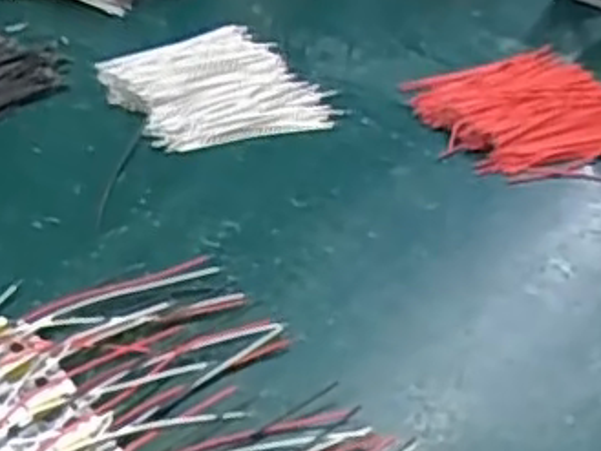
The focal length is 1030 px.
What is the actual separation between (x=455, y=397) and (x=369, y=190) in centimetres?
12.9

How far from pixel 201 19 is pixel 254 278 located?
23.1 cm

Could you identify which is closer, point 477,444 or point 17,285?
point 477,444

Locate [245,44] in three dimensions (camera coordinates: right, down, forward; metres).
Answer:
(-0.030, -0.099, 0.561)

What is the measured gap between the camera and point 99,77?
540mm

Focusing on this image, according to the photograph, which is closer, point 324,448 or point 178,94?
point 324,448

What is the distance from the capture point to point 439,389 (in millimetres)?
392

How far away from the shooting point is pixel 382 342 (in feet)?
1.34

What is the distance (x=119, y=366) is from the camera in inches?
15.40

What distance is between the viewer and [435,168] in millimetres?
501

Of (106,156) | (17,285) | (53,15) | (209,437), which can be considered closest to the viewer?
(209,437)

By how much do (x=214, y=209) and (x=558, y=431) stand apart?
0.18 m

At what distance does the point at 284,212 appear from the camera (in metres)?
0.47

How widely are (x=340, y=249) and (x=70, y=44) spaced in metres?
0.21

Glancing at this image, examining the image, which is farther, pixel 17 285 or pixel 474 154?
pixel 474 154

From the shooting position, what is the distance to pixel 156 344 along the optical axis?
0.40m

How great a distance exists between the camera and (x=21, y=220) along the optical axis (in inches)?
17.97

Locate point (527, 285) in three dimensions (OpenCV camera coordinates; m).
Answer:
(0.095, 0.025, 0.440)

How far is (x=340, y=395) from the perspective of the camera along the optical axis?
1.262ft

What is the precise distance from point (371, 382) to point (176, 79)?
0.21 metres

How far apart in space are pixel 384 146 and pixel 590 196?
0.10m

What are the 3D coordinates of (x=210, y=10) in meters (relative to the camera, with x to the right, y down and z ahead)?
(-0.054, -0.130, 0.615)

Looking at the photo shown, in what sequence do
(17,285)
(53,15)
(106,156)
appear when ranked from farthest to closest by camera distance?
(53,15) > (106,156) > (17,285)
